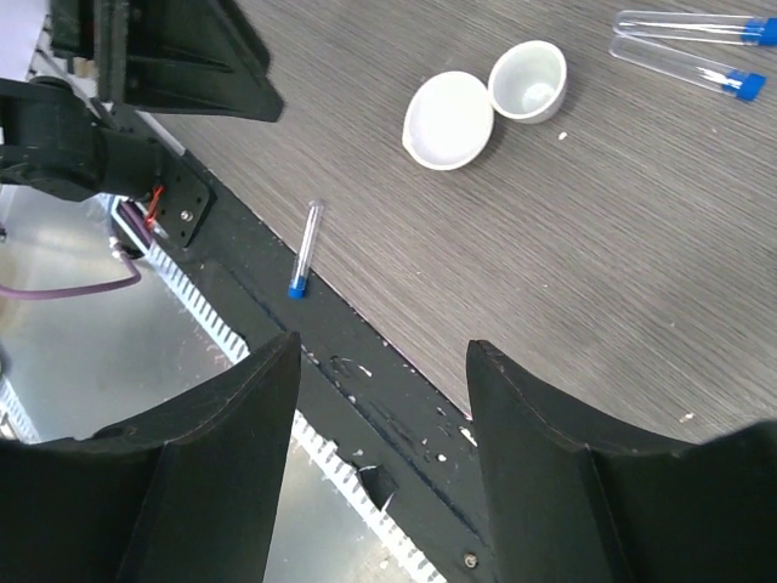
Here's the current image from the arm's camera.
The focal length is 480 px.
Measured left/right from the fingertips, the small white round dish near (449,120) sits 0.043m to the right.
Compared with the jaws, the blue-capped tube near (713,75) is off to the right.
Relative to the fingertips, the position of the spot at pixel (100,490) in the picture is lower.
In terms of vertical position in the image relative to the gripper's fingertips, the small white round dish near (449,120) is further up.
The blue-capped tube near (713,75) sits 0.262m from the camera.
